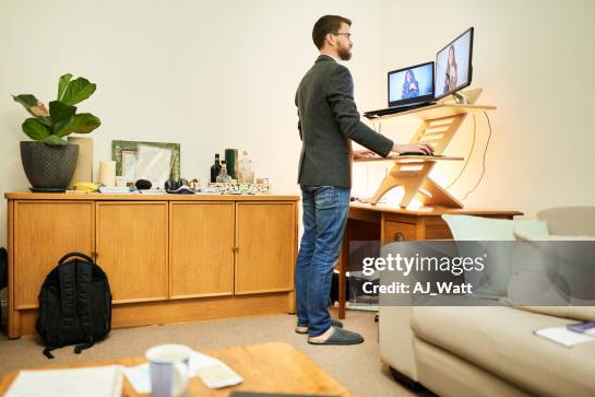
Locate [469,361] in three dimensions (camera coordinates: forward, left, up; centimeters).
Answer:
(162, -59, -56)

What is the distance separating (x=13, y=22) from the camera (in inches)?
112

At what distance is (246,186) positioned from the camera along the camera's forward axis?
305 centimetres

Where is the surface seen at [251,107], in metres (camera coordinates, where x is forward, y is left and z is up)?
(3.47, 0.34, 0.67)

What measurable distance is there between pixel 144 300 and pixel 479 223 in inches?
73.2

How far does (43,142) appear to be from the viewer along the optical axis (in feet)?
8.34

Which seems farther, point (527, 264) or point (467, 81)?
point (467, 81)

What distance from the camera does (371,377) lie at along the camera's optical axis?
6.69 ft

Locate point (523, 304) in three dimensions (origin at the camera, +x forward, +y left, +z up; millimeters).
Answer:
(1716, -821, -385)

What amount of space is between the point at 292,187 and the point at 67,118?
5.44ft

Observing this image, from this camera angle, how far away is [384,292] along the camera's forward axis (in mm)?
2032

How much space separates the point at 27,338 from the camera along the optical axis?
2482mm

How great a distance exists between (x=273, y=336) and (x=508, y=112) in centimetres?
186

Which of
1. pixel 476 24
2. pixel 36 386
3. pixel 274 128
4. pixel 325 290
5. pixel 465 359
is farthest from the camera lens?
pixel 274 128

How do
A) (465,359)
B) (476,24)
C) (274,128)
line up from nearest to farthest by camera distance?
(465,359)
(476,24)
(274,128)

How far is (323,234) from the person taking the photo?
242 centimetres

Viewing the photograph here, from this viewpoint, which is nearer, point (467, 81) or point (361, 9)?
point (467, 81)

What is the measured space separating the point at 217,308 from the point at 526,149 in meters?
2.04

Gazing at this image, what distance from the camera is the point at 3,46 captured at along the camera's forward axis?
9.28 ft

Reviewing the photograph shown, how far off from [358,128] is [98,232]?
5.03ft

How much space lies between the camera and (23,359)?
2.18 meters

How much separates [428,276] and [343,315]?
110 cm

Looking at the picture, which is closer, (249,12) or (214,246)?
(214,246)
